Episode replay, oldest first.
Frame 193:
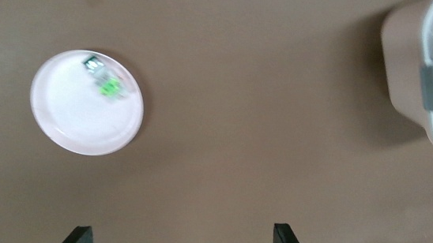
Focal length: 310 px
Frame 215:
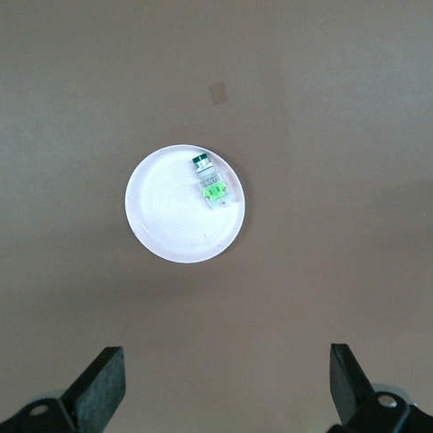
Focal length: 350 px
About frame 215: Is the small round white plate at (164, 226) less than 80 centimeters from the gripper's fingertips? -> Yep.
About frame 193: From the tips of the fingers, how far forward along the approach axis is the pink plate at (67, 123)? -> 37.9 centimeters.
